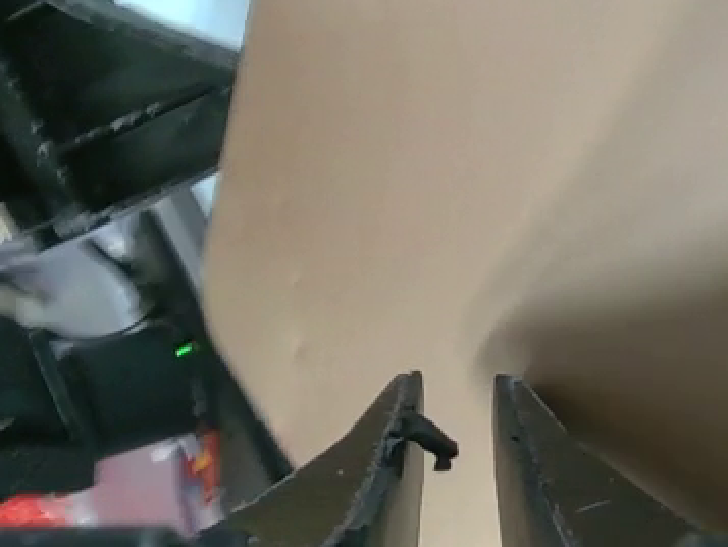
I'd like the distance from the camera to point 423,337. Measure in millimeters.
170
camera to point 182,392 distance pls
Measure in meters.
0.438
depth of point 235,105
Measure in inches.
8.7
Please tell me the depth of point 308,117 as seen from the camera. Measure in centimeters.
19.3
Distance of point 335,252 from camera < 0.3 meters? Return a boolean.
true
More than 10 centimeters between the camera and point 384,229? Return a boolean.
true
